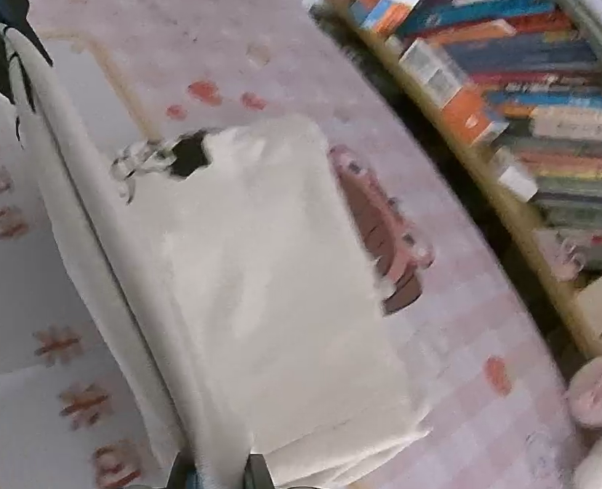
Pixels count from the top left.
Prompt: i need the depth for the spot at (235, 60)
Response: 541 mm

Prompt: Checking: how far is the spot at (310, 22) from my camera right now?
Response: 708 mm

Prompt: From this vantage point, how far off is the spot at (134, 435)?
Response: 260 mm

